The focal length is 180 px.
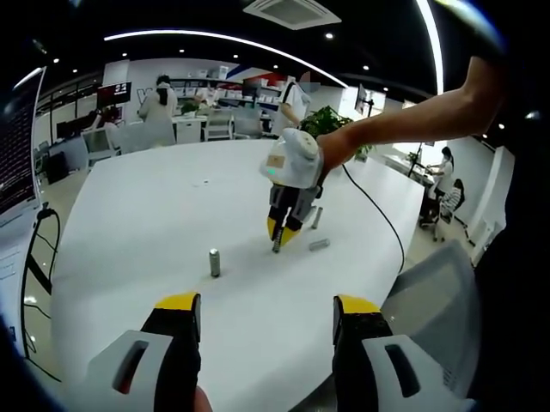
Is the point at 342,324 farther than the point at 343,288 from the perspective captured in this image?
No

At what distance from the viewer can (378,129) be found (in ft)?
0.73

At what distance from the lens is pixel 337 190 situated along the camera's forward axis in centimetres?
68.4

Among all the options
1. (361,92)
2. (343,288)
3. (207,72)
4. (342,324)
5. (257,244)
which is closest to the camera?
(342,324)

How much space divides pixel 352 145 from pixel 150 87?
20.058 feet

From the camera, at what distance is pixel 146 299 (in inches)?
8.23

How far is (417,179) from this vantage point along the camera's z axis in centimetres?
226.4

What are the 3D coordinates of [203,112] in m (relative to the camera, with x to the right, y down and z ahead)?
(-1.353, -2.054, 3.062)

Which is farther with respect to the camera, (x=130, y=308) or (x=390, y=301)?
(x=390, y=301)

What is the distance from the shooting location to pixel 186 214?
407 millimetres

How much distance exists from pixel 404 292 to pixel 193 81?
246.54 inches

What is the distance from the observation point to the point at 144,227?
0.34 meters

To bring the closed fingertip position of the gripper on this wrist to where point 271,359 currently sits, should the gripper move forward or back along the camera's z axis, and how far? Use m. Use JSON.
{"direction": "forward", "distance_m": 0.064}

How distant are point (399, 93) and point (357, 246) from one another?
6.18 m

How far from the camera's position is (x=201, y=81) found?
13.806 feet

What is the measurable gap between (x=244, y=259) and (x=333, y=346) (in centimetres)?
21.5

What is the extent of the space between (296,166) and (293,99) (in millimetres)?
1495

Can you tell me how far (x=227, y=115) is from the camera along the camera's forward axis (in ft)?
9.04

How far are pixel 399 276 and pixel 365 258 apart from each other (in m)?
0.11

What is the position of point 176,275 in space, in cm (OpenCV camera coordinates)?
(-15.7, 10.2, 26.4)

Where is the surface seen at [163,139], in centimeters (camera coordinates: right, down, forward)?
(-77.8, -54.4, 107.8)

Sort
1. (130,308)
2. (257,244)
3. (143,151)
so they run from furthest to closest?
(143,151), (257,244), (130,308)

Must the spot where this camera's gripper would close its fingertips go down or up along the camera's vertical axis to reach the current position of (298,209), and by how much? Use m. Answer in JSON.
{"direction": "up", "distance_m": 0.065}

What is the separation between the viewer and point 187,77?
12.820 ft

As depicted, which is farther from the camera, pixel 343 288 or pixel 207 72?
pixel 207 72

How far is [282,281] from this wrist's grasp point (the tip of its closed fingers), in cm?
19.0

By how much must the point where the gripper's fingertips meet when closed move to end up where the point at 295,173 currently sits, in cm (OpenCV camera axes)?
(2.7, -10.9, 10.6)
